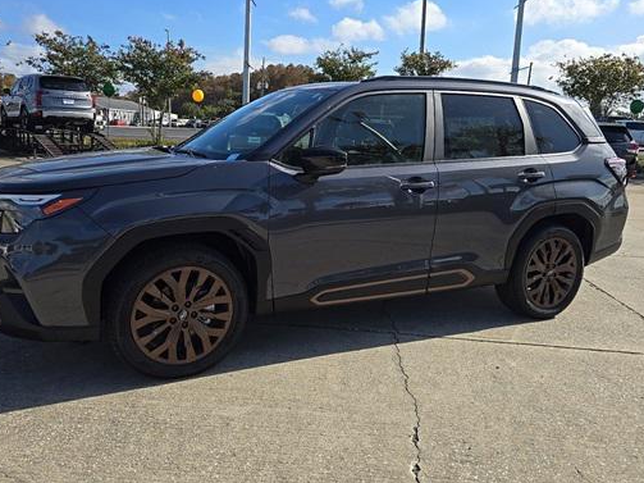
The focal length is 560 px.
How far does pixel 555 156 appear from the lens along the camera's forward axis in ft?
14.7

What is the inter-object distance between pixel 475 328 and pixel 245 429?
2235 mm

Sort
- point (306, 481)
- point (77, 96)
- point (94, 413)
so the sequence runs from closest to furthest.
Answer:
point (306, 481) < point (94, 413) < point (77, 96)

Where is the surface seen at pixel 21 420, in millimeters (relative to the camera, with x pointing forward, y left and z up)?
(2897, 1569, -933)

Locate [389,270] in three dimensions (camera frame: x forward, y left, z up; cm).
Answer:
(385, -47, -20)

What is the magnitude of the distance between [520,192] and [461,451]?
7.02 ft

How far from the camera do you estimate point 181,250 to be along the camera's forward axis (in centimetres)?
323

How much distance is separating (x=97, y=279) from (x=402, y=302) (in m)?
2.75

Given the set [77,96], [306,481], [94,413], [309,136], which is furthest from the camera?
[77,96]

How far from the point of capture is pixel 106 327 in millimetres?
3173

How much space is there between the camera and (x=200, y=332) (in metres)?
3.35

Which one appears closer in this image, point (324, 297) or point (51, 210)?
point (51, 210)

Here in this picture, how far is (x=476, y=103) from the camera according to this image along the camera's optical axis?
4206 mm

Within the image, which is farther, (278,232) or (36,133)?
(36,133)

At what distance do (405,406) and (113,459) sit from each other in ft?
5.13

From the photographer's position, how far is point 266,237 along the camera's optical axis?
3364mm

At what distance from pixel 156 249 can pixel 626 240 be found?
730cm

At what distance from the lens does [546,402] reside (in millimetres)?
3330

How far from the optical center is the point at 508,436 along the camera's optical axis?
2971 mm

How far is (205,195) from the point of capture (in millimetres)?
3209

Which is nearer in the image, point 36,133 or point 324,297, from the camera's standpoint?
point 324,297

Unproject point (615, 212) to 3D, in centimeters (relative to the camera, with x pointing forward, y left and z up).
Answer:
(480, -250, 25)

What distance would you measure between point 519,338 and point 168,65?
20.4 metres
